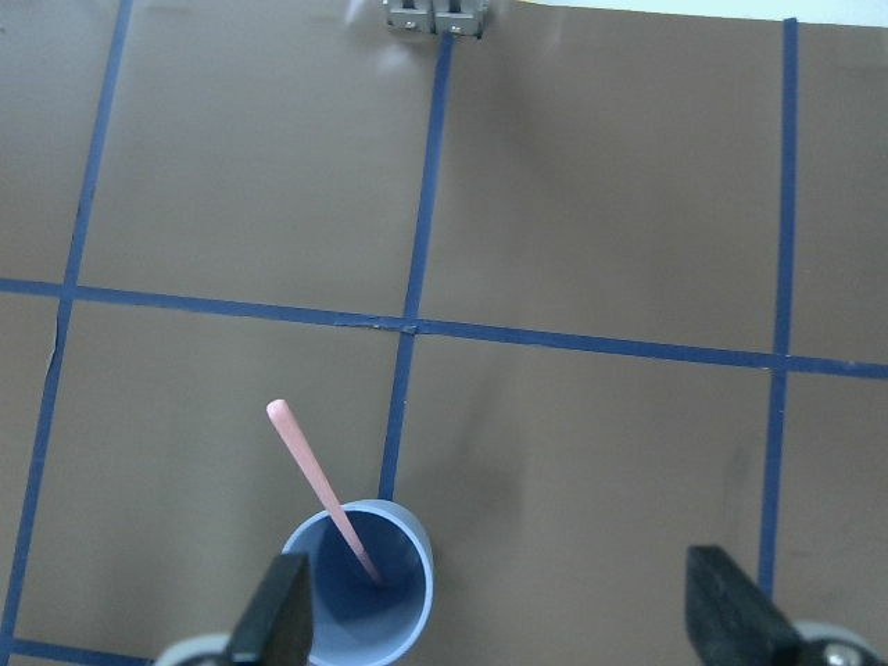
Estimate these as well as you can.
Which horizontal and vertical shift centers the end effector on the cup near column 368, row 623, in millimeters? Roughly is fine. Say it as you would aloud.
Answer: fifty-seven millimetres to the left, one hundred twenty-seven millimetres down
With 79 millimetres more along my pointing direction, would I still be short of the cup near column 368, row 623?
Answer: yes
